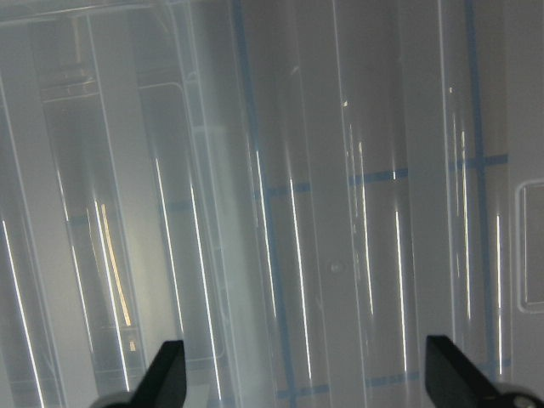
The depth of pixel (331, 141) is 42.5 cm.
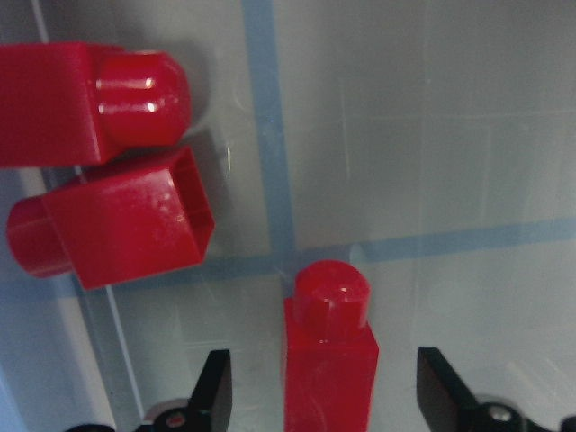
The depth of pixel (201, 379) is 13.0 cm.
